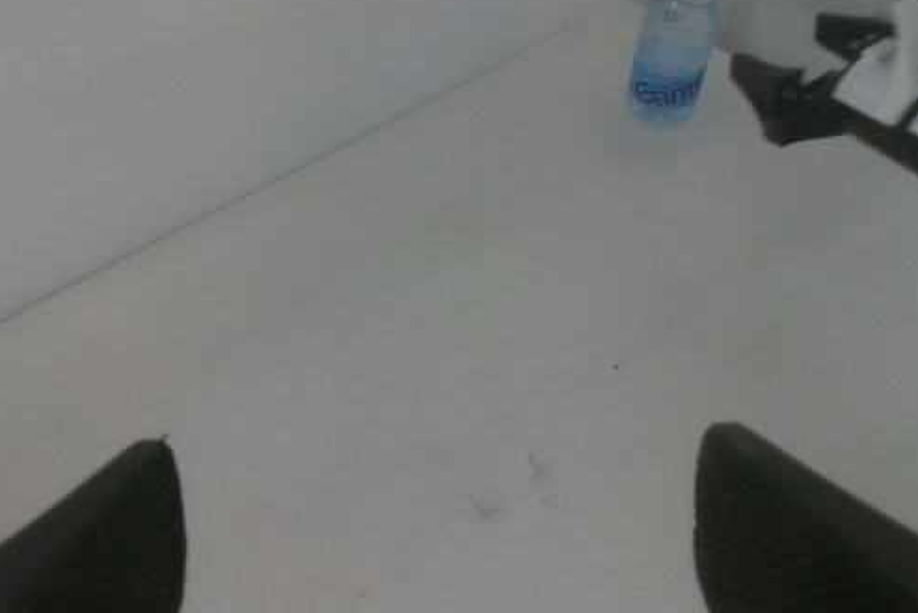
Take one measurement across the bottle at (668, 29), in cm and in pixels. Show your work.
True size ≈ 6.3 cm
Edges: (643, 24), (714, 41)
Size in pixels = √((714 − 643)² + (41 − 24)²) = 73 px
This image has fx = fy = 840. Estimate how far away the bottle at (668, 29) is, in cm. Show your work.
Depth = focal length × true size ÷ size in pixels = 840 × 6.3 ÷ 73 = 72.5 cm
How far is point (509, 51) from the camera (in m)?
0.875
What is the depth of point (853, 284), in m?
0.665
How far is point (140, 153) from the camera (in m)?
0.673
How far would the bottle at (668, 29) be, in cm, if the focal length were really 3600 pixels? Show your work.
Depth = focal length × true size ÷ size in pixels = 3600 × 6.3 ÷ 73 = 310.7 cm
